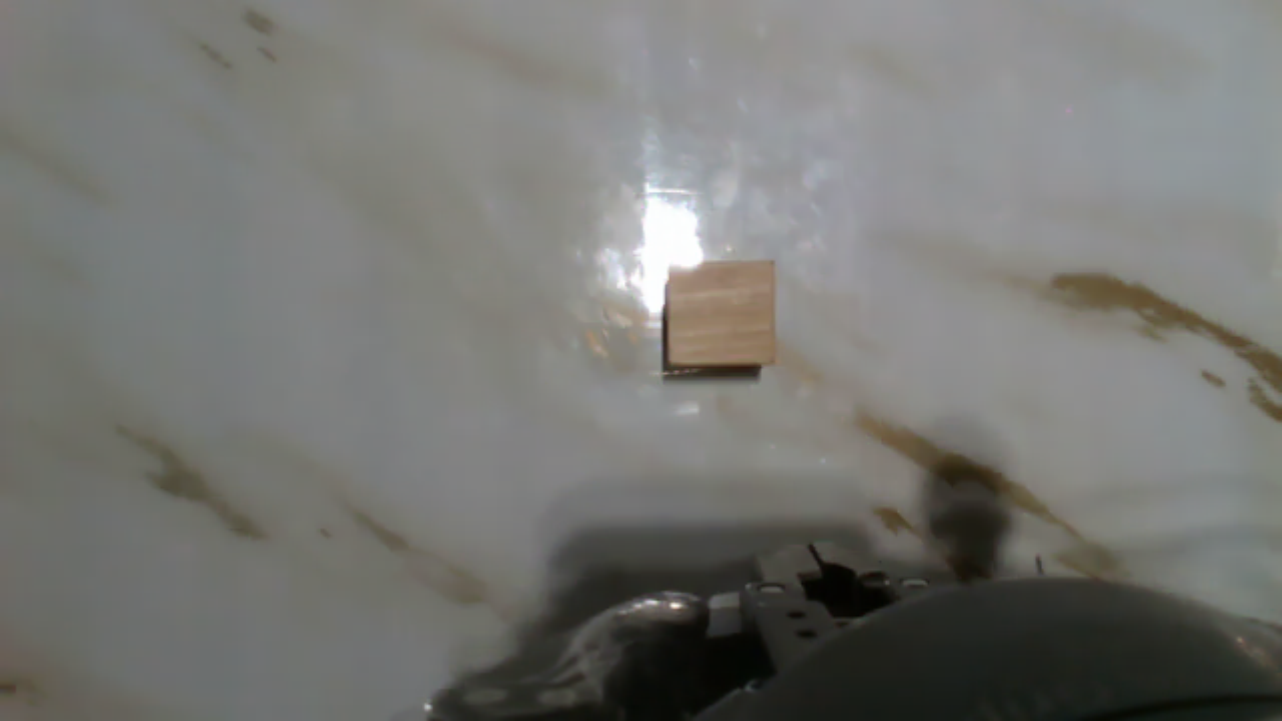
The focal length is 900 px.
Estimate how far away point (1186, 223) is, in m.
0.283
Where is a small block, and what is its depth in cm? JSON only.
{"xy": [718, 329], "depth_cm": 25.2}
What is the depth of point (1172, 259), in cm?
28.3
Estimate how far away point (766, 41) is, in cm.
28.3
